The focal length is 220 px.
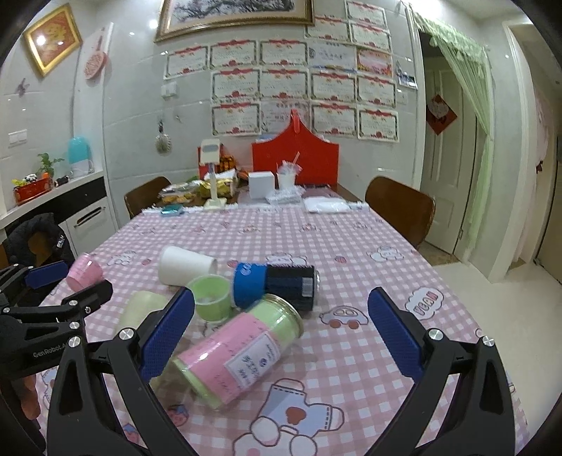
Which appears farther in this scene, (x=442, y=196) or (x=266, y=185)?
(x=442, y=196)

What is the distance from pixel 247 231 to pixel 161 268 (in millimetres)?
271

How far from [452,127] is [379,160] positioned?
3.804ft

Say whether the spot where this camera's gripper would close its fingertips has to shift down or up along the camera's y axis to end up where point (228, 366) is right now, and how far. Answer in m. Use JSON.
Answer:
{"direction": "down", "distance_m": 0.081}

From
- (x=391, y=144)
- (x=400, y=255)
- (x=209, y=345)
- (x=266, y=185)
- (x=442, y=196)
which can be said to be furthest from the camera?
(x=442, y=196)

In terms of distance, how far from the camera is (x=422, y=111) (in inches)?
40.55

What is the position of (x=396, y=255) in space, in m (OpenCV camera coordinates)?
(0.253, 0.058, 0.424)

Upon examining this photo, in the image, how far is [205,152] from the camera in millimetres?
653

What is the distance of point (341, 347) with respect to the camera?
233 millimetres

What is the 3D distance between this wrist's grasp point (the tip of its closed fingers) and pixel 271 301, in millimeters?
108

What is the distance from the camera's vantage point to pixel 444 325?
0.764 feet

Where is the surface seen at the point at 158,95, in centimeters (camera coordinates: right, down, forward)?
(-72.2, -78.8, 95.9)

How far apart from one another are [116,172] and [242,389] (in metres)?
1.545

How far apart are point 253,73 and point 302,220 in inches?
35.98

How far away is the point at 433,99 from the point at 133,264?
8.234ft

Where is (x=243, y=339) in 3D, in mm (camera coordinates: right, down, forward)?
(-34, 102, 179)

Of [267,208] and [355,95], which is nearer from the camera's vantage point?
[267,208]

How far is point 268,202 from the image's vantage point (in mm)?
734

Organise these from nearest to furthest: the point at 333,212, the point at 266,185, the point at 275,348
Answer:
the point at 275,348 → the point at 333,212 → the point at 266,185

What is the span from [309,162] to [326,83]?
50.6cm

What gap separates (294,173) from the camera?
2.656ft

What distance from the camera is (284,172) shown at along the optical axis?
0.803m

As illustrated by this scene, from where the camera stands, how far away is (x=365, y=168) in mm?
1194

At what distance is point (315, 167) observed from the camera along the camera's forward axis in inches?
38.85

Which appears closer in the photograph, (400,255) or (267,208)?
(400,255)

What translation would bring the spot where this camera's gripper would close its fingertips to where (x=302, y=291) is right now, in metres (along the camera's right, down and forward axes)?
(0.027, 0.043, 0.136)

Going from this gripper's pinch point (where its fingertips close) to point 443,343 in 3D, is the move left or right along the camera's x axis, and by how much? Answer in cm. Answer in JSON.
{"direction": "right", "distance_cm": 6.0}
